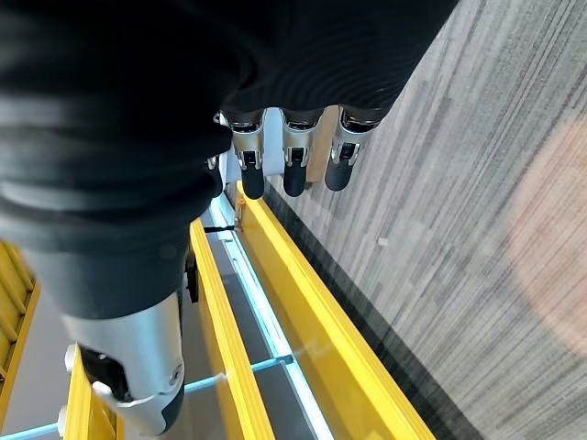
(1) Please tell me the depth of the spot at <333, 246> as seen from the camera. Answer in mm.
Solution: 1046 mm
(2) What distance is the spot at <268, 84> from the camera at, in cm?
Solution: 7.2 cm
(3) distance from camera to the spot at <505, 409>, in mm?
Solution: 610 mm
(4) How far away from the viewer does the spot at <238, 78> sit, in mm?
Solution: 61 mm
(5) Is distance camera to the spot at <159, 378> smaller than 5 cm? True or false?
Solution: false
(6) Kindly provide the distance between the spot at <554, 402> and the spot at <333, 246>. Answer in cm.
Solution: 66.4 cm
